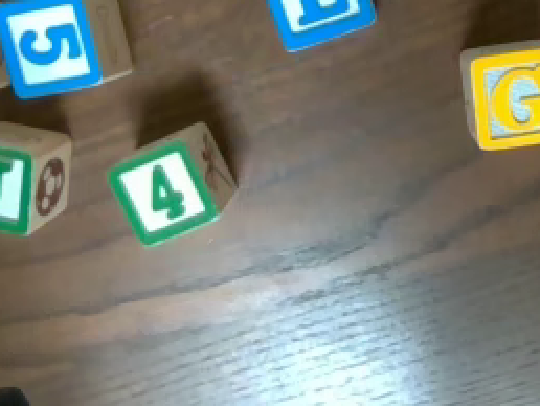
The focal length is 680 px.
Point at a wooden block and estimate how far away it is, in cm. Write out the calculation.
Location: (518, 82)
Edges: (511, 44), (523, 145)
Size in the image = √((523 − 511)² + (145 − 44)²) = 102 px
Actual size ≈ 3.3 cm
Depth = focal length × actual size / size in the image = 680 × 3.3 / 102 = 22.0 cm
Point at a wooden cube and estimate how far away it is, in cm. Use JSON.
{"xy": [11, 160], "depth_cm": 22.7}
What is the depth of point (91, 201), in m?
0.262
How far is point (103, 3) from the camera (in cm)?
23.0
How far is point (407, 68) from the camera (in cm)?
24.4
